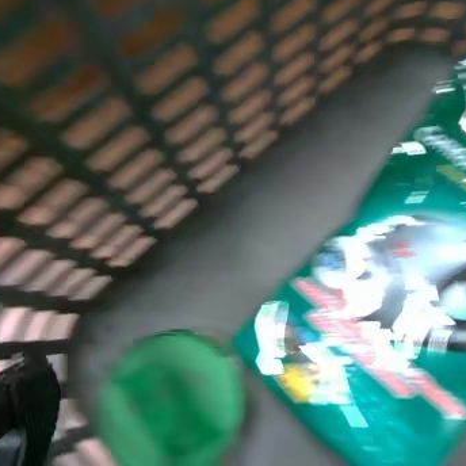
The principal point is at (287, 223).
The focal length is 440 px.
### Provide the 3D position vector of the green packet in the camera's frame, axes x right, y down, z forward, in mm.
(86, 31, 255)

